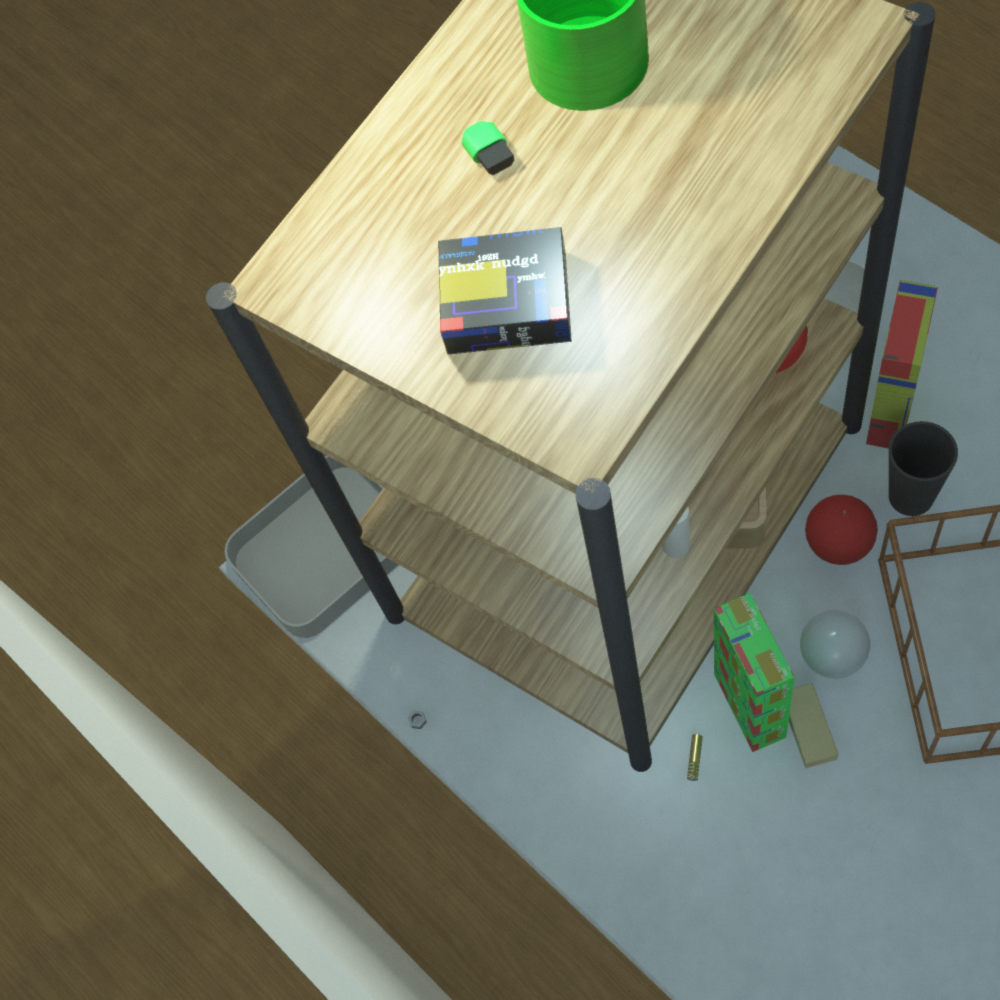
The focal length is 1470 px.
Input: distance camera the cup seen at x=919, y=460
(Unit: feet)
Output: 5 feet
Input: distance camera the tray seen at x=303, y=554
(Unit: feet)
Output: 5 feet
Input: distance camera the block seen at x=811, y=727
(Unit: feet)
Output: 5 feet
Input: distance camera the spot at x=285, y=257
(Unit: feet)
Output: 3 feet
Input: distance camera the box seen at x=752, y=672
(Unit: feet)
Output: 4 feet
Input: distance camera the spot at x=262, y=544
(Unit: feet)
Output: 5 feet
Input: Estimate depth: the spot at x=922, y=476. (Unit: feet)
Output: 5 feet
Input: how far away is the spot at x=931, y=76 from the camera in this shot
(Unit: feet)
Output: 9 feet
